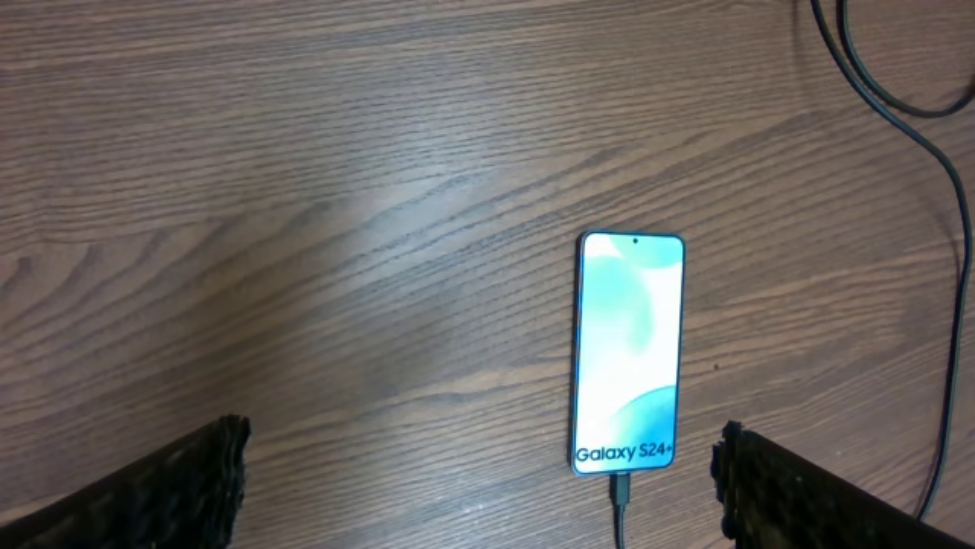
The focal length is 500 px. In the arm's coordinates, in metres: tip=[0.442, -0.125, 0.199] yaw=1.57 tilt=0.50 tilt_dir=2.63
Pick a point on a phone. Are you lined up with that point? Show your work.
Phone: at (631, 264)
Going straight down, the gripper lands at: (397, 324)
Gap right in the image ≈ 0.148 m
Gap up in the image ≈ 0.036 m
Image right, in the arm's axes = (cos(yaw), sin(yaw)) = (cos(1.57), sin(1.57)) = (0.001, 1.000)
Image up, in the arm's axes = (-sin(yaw), cos(yaw)) = (-1.000, 0.001)
Move = gap right × image right + gap up × image up = 0.148 × (0.001, 1.000) + 0.036 × (-1.000, 0.001) = (-0.036, 0.148) m
Target = tip + move = (0.442, -0.125) + (-0.036, 0.148) = (0.406, 0.023) m
Distance to move = √((-0.036)² + 0.148²) = 0.152 m
Lined up (within 0.02 m)? 0.152 ≥ 0.02, so no
